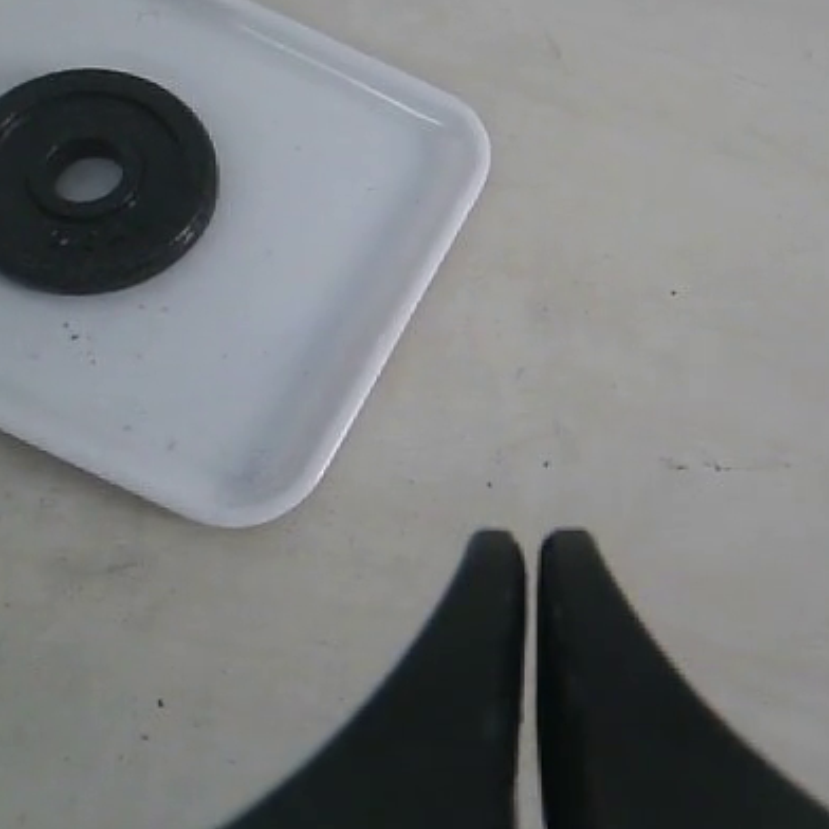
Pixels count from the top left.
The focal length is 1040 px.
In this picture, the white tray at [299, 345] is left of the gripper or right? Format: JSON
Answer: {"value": "left"}
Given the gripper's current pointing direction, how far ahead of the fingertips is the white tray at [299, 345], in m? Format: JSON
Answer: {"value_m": 0.255}
